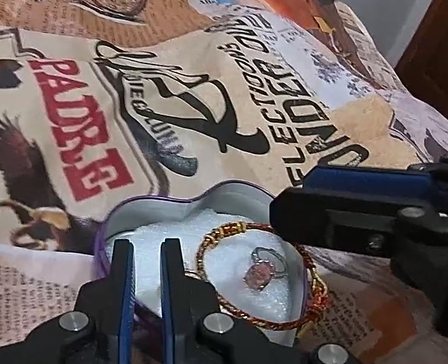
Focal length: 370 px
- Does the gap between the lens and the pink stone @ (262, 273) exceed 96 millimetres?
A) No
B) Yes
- B)
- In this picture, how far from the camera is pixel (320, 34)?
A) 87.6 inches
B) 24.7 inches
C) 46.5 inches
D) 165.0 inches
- B)
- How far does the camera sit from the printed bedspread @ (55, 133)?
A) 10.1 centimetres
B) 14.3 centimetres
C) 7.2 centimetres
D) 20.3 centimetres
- D)
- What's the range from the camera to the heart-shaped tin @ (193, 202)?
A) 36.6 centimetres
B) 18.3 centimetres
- B)
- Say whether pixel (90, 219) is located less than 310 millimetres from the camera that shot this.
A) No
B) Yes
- B)
